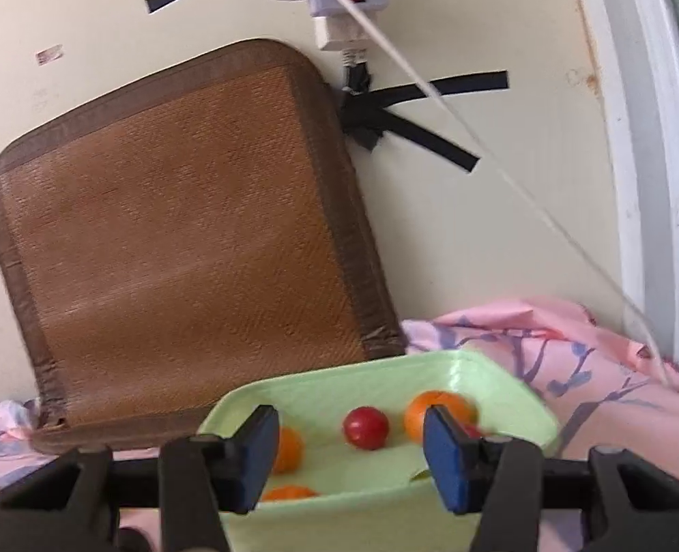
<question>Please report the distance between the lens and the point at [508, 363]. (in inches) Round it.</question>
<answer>approximately 16 inches</answer>
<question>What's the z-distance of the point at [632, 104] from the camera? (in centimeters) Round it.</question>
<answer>approximately 40 centimeters</answer>
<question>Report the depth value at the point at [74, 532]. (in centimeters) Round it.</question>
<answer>approximately 5 centimeters</answer>
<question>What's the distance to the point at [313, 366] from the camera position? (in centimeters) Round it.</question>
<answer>approximately 46 centimeters</answer>
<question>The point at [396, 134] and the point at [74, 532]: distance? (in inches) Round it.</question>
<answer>approximately 17 inches</answer>
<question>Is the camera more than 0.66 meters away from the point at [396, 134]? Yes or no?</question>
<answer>no</answer>
